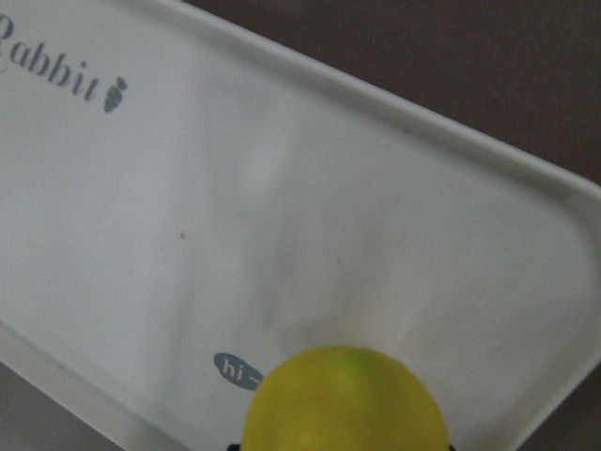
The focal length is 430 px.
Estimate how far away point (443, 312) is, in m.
0.154
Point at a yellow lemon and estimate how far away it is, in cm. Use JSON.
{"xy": [345, 398], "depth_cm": 12.2}
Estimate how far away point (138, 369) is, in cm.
22.6
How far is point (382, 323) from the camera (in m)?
0.165
